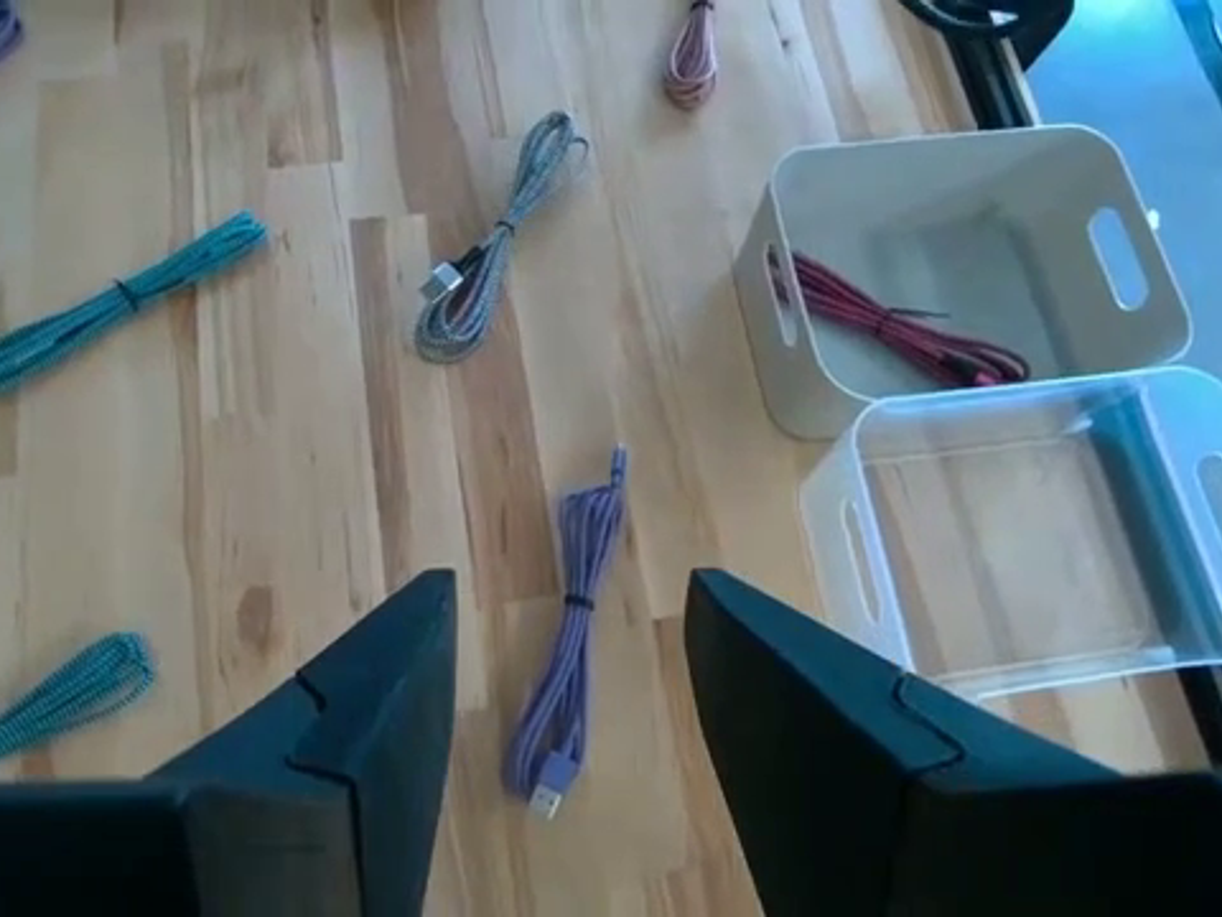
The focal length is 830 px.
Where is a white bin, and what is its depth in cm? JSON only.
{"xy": [943, 217], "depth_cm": 48.6}
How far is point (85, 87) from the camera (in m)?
0.495
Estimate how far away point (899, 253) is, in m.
0.492
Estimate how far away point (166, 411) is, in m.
0.439
